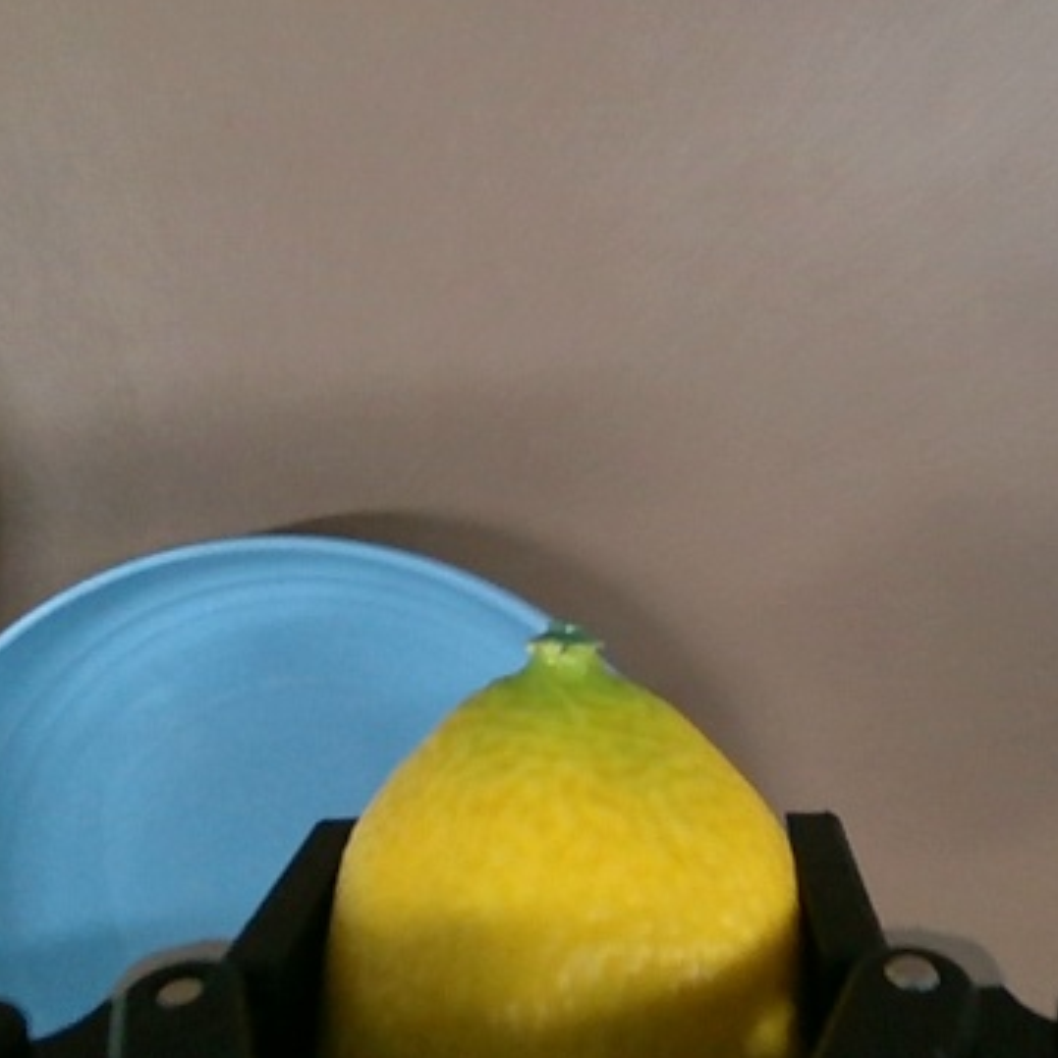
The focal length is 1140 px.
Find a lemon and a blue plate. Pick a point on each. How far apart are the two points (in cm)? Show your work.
Lemon: pixel (564, 947), depth ≈ 11.3 cm
Blue plate: pixel (98, 800), depth ≈ 26.9 cm
Gap across the image ≈ 12.7 cm
Depth gap = 26.9 − 11.3 = 15.6 cm
Straight-line distance = √(gap across the image² + depth gap²) = √(12.7² + 15.6²) = 20.1 cm
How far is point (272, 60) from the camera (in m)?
0.256
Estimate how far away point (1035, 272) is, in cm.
26.9
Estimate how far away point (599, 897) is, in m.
0.116
